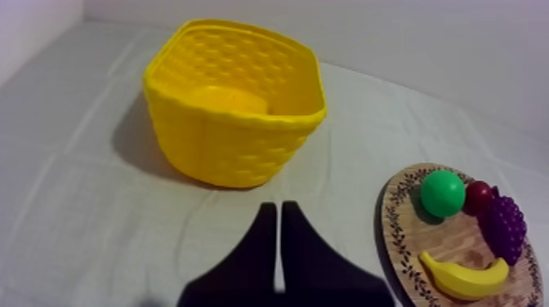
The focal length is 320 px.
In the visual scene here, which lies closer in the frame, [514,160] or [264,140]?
[264,140]

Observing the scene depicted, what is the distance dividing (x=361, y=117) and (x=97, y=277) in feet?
1.64

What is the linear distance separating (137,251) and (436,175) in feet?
1.26

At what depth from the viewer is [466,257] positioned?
1.203ft

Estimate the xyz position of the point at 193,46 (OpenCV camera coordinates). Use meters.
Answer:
(-0.119, -0.162, 0.435)

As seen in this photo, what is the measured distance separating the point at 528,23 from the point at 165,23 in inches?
36.69

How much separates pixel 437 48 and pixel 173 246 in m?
0.71

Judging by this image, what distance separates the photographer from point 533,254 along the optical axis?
0.40 meters

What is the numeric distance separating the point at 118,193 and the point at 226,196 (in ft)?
0.41

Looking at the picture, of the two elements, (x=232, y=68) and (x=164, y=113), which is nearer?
(x=164, y=113)

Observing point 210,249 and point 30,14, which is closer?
point 210,249

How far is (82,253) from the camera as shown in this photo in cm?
25.9

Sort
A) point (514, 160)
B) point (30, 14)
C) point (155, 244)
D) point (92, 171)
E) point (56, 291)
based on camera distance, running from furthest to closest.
point (514, 160) → point (30, 14) → point (92, 171) → point (155, 244) → point (56, 291)

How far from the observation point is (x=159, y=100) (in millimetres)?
291

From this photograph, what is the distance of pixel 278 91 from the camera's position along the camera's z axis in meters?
0.48

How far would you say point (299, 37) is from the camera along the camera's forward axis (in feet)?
2.20

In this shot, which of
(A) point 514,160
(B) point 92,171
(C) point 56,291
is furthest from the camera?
(A) point 514,160

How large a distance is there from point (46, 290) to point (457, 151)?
0.71 m

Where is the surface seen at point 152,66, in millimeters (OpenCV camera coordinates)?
(-137, -101, 327)

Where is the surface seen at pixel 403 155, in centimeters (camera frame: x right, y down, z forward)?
(22.5, -0.1, 51.6)

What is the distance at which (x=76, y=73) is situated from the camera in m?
0.48

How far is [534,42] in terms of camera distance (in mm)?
609

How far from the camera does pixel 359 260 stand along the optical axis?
33.3 centimetres
